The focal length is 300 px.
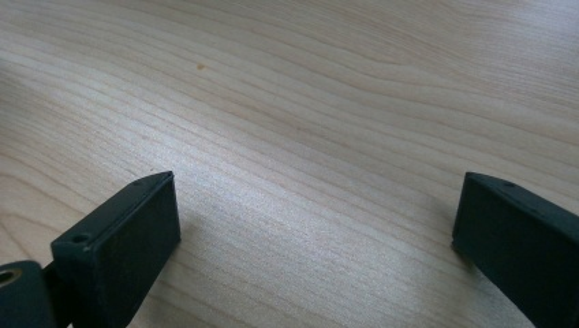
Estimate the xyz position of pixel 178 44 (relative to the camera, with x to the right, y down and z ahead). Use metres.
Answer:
(-0.052, -0.056, 0.139)

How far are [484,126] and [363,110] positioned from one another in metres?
0.05

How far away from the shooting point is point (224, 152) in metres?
0.11

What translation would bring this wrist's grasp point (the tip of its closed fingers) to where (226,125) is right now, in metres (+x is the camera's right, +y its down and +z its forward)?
(-0.034, -0.022, 0.005)

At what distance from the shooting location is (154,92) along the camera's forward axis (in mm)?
126

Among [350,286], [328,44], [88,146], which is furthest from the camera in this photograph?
[328,44]

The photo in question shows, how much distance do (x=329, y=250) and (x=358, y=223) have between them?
0.01 metres

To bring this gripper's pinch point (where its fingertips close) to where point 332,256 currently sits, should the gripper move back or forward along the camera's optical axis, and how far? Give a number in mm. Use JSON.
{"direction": "back", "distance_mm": 18}

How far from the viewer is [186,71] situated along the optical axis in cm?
13.1

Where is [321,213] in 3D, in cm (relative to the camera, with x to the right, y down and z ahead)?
(1.1, 1.7, 10.1)

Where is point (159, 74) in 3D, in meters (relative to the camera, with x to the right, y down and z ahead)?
(-0.057, -0.039, 0.130)

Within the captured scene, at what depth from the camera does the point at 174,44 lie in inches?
5.45

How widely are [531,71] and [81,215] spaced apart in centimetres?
18.9

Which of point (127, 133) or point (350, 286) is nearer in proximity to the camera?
point (350, 286)

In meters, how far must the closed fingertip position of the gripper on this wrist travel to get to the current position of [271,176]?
0.02

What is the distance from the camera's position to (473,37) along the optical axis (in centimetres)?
13.9

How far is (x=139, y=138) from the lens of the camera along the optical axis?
115mm

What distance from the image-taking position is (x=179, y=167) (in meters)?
0.11

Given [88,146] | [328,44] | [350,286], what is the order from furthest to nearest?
[328,44] > [88,146] > [350,286]

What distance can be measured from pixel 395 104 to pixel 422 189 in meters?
0.04

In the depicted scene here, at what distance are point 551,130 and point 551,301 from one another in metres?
0.09

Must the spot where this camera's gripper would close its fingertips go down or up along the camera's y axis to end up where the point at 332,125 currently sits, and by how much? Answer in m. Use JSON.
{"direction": "up", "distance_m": 0.022}

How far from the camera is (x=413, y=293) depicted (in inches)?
3.50

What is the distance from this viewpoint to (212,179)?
0.11 meters

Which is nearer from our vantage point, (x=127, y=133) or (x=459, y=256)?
(x=459, y=256)

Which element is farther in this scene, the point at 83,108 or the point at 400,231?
the point at 83,108

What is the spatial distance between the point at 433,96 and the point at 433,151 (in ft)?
0.09
